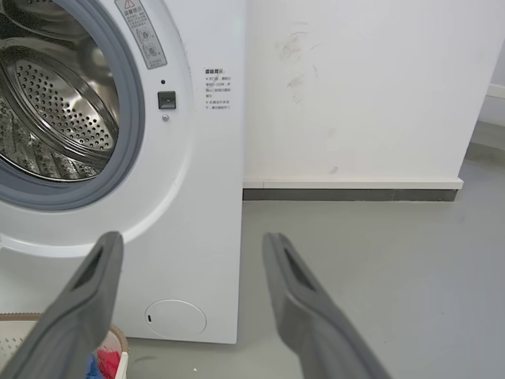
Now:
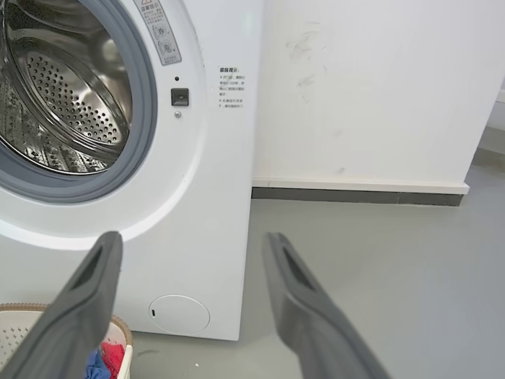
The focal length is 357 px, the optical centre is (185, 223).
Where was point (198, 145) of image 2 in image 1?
[187, 148]
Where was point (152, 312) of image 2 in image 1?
[148, 318]
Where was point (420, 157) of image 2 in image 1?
[413, 153]
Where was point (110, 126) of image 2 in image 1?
[102, 132]
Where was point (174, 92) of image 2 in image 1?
[160, 95]
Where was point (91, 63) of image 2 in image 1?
[80, 70]
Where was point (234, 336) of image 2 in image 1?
[232, 339]
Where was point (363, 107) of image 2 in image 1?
[354, 106]
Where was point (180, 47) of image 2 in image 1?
[165, 50]
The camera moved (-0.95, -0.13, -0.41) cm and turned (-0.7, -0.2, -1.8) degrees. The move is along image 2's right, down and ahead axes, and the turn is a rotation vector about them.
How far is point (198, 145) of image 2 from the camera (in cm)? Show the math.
In image 1: (187, 148)
Lens distortion: small
With the camera's turn undone = (187, 148) rotated by (0.7, 0.2, 1.8) degrees = (191, 144)
Disparity in x = 191 - 198 = -7 px, too small to triangulate
Depth ≈ 48.2 cm
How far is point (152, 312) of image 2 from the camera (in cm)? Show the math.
In image 1: (148, 318)
Lens distortion: small
With the camera's turn undone = (148, 318) rotated by (0.7, 0.2, 1.8) degrees = (146, 312)
Disparity in x = 146 - 152 = -6 px, too small to triangulate
Depth ≈ 67.1 cm
